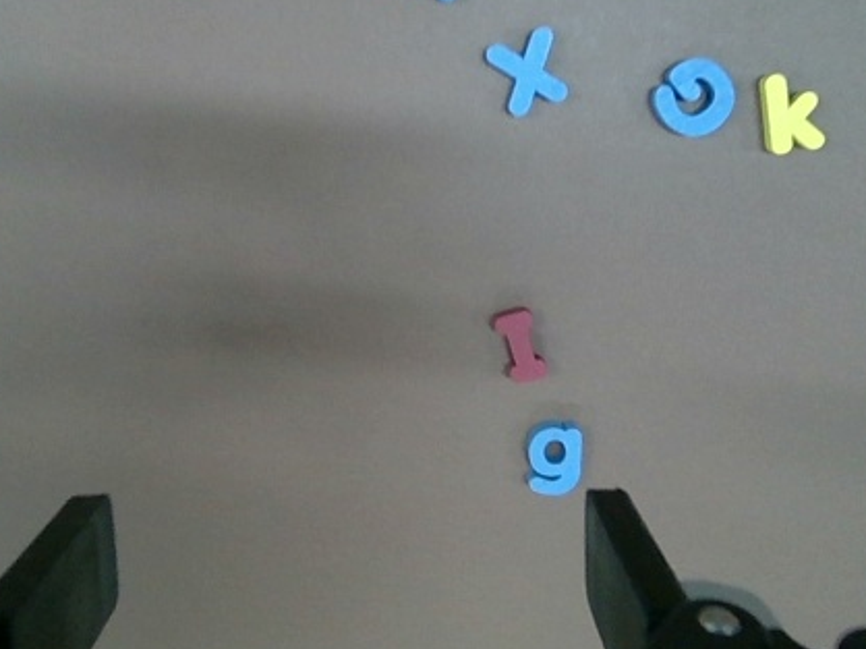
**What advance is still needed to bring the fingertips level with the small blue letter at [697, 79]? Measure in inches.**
Approximately 7.1 in.

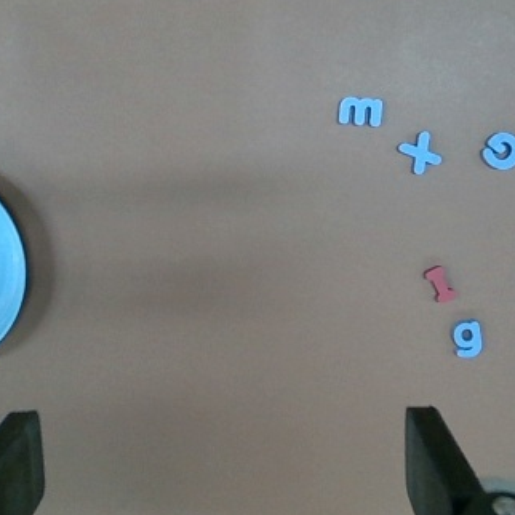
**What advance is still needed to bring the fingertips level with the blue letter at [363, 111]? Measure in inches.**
Approximately 15.4 in.

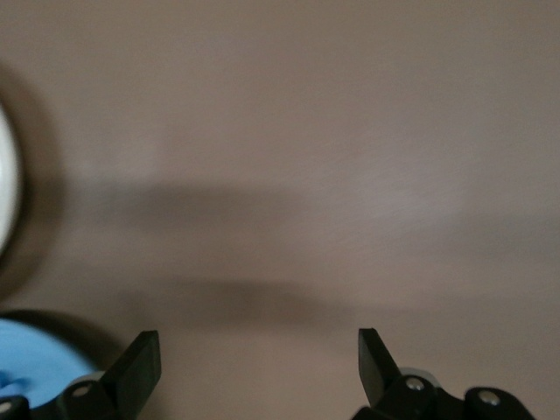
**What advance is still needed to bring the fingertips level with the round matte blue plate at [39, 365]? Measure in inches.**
Approximately 2.6 in.

